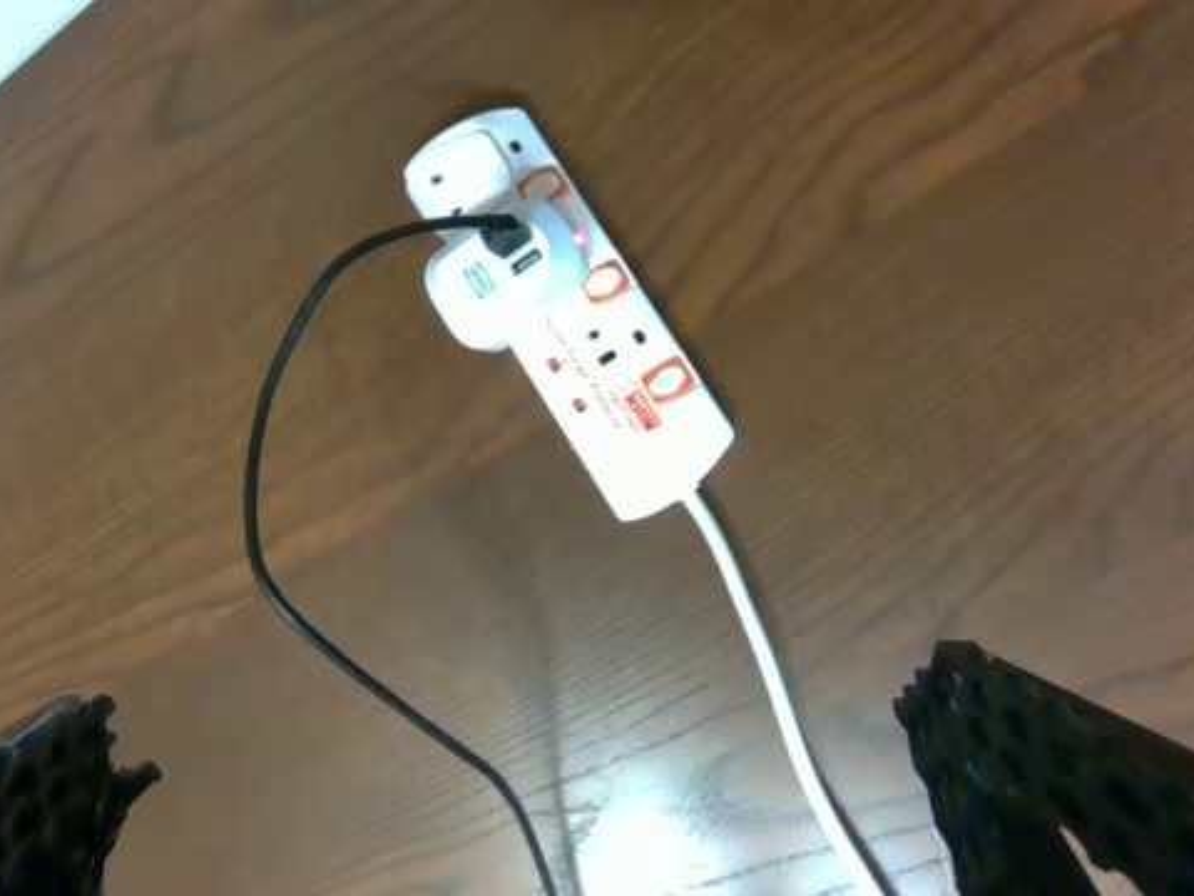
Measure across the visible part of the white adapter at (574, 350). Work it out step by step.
Physical span ~ 20.6 cm
Edge pixels: (435, 140), (673, 501)
Apparent span = sqrt((673 - 435)**2 + (501 - 140)**2) = 432 px
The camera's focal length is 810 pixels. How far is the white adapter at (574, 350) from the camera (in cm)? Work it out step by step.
Distance from the camera = focal length * physical span / apparent span = 810 * 20.6 / 432 = 38.6 cm
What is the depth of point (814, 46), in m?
0.38
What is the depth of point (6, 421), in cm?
48.9
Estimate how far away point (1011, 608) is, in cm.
35.5
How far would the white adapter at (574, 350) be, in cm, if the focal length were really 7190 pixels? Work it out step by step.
Distance from the camera = focal length * physical span / apparent span = 7190 * 20.6 / 432 = 342.9 cm
